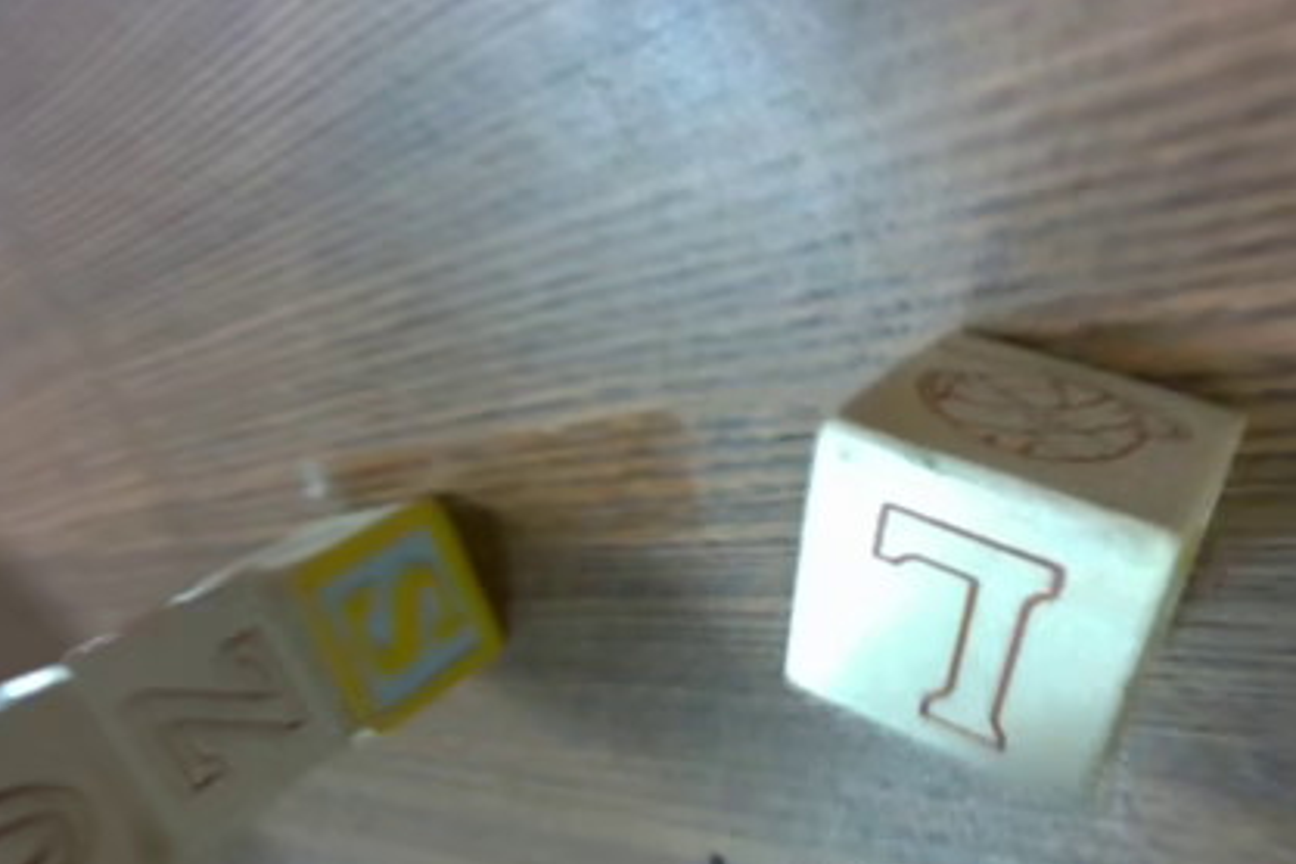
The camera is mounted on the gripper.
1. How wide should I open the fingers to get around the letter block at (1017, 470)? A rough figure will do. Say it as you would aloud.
thirty-two millimetres
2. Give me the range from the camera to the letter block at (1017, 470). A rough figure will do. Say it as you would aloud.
eighty-one millimetres
